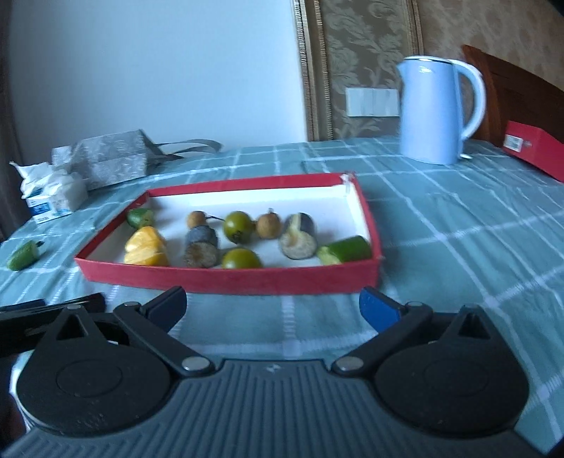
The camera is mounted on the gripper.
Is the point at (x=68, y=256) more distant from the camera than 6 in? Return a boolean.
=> True
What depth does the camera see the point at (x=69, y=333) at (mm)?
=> The point at (x=69, y=333) sits about 61 mm away.
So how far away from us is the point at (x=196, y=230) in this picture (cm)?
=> 25.4 cm, roughly.
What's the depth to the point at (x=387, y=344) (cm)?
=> Somewhere near 6.3 cm.
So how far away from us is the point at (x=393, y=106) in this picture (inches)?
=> It's roughly 27.7 in from the lens.
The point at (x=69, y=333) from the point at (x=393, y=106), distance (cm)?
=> roughly 87.8 cm
